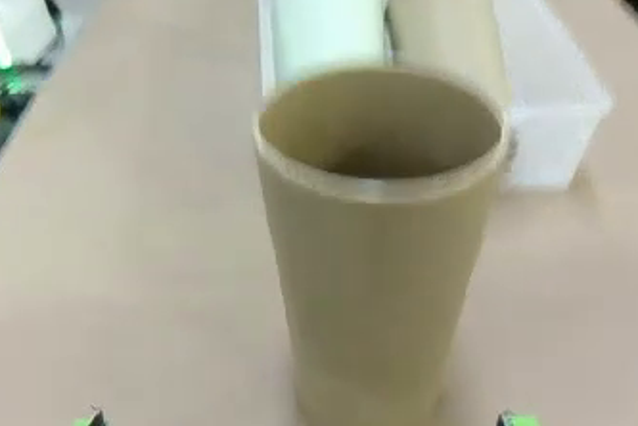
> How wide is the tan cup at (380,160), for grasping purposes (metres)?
0.072 m
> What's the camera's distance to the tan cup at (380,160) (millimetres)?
279 mm
